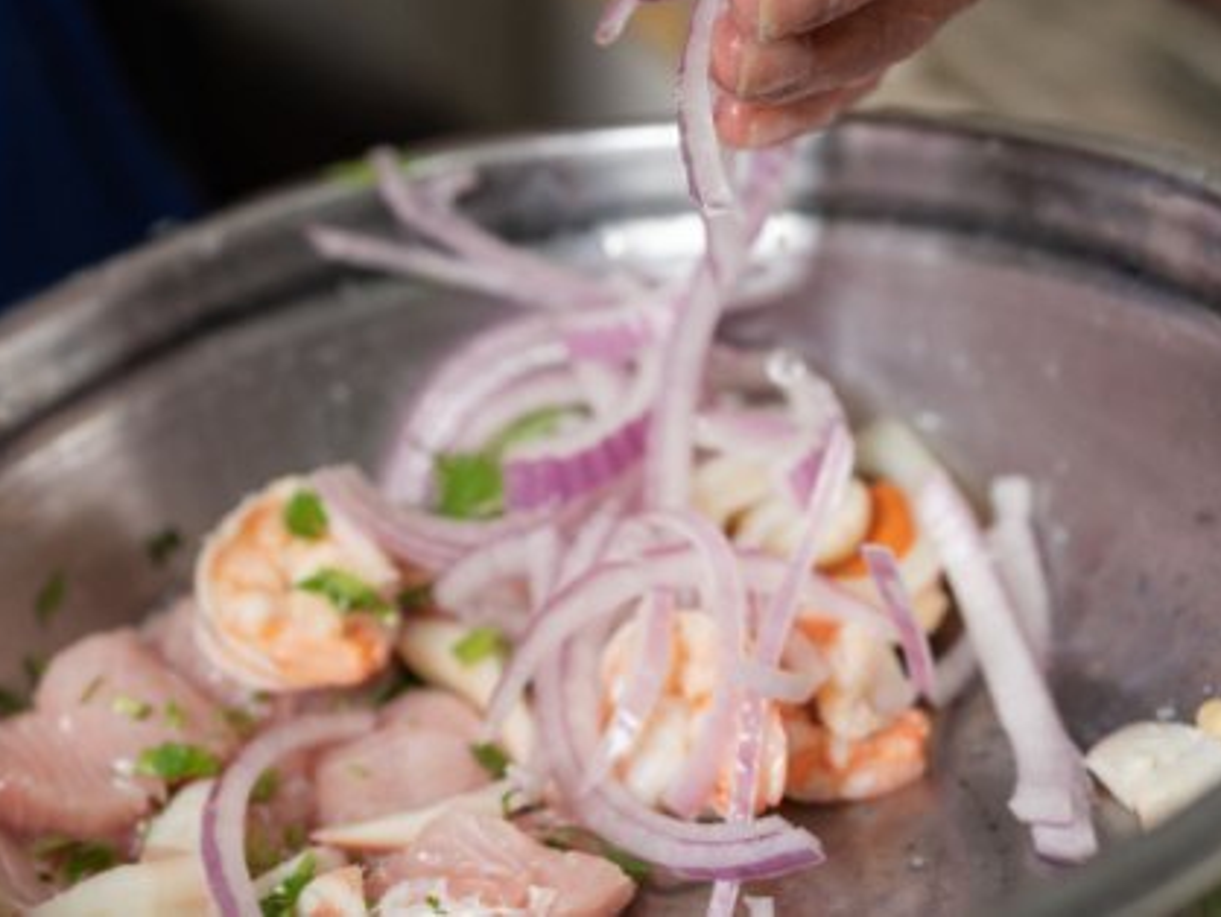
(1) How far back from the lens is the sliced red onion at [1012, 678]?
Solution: ~60.0 cm
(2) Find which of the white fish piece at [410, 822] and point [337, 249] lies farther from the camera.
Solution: Point [337, 249]
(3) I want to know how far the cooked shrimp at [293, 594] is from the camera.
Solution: ~61.3 cm
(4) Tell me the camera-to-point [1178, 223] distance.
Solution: ~60.6 cm
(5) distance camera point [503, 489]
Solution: ~64.9 cm
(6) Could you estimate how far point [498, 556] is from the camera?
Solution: ~63.4 cm
